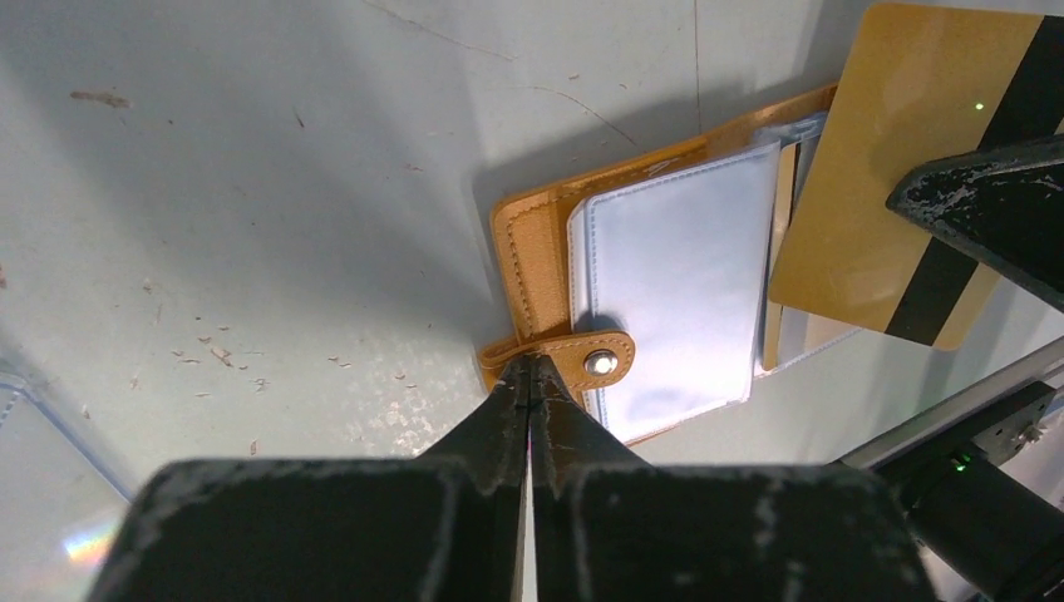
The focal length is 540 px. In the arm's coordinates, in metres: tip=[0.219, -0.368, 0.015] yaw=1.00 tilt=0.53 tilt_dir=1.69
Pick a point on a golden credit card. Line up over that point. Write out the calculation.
Golden credit card: at (897, 164)
Spot straight below the gripper: (519, 355)
Gap right in the picture: about 0.098 m
Gap up in the picture: about 0.050 m
Picture right, in the arm's axes = (cos(yaw), sin(yaw)) = (cos(1.00), sin(1.00)) = (0.540, 0.841)
Picture up, in the arm's axes = (-sin(yaw), cos(yaw)) = (-0.841, 0.540)
Move = gap right * picture right + gap up * picture up = 0.098 * (0.540, 0.841) + 0.050 * (-0.841, 0.540) = (0.011, 0.109) m
Target = tip + move = (0.219, -0.368) + (0.011, 0.109) = (0.230, -0.259) m
Length of the move = sqrt(0.011^2 + 0.109^2) = 0.110 m
Lined up before the move (within 0.02 m)? 0.110 >= 0.02, so no
